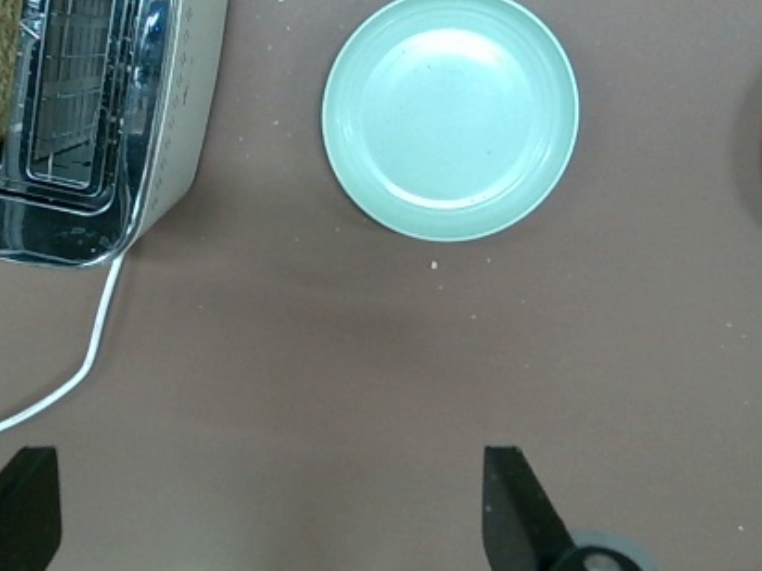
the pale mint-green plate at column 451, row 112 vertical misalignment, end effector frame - 9 centimetres up.
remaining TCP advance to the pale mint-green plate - 42 centimetres.
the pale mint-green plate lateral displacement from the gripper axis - 11 centimetres to the right.
